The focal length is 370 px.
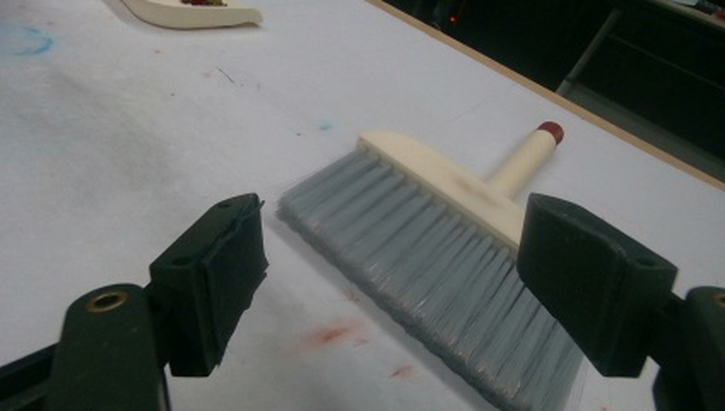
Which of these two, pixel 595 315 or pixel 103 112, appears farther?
pixel 103 112

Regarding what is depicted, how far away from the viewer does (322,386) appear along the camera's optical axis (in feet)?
0.452

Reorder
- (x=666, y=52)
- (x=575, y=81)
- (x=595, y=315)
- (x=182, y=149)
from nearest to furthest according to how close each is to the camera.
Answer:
(x=595, y=315) < (x=182, y=149) < (x=666, y=52) < (x=575, y=81)

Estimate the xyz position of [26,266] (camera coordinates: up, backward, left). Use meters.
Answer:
(-0.023, -0.140, 0.127)

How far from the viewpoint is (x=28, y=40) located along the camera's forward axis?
0.785 ft

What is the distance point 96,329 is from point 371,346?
0.114 meters

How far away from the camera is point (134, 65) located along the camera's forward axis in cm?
25.0

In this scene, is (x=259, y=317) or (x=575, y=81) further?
(x=575, y=81)

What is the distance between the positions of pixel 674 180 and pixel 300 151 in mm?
345

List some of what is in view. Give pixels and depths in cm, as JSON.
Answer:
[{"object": "bristles", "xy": [428, 249], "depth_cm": 18.0}]

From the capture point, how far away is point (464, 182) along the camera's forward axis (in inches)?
8.25

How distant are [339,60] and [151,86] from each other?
6.42 inches

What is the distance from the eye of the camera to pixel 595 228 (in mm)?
77

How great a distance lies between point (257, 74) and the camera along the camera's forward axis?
0.934ft

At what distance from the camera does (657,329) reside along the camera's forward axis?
66 millimetres

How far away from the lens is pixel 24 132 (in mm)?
185

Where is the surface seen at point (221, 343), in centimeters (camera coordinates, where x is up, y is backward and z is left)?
(-2.7, -7.2, 2.7)

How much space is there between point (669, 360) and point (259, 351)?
0.404 ft
